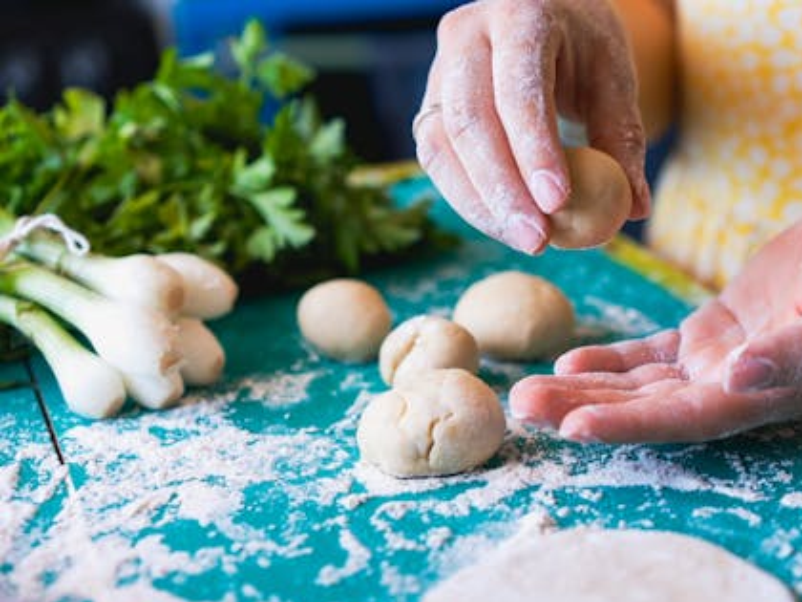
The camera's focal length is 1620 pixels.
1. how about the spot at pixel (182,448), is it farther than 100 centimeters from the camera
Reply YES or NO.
NO
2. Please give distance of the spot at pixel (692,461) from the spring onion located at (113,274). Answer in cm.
24.6 centimeters
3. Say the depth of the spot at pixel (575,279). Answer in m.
0.777 meters
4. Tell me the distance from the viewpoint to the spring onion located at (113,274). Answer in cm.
65.3 centimeters
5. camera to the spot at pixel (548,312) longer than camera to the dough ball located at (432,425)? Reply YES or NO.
YES
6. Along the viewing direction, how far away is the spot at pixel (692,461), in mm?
582 millimeters
